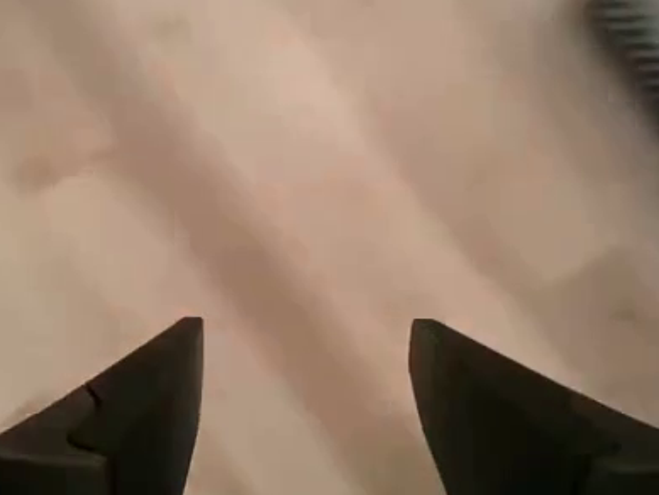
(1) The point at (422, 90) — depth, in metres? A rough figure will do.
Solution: 0.27 metres
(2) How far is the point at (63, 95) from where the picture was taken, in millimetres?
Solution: 252 millimetres
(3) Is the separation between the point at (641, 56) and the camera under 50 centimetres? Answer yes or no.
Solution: Yes
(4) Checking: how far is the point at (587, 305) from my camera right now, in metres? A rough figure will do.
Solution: 0.28 metres
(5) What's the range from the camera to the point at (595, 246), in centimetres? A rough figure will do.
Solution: 28 centimetres
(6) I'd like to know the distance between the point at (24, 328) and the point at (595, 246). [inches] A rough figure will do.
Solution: 11 inches
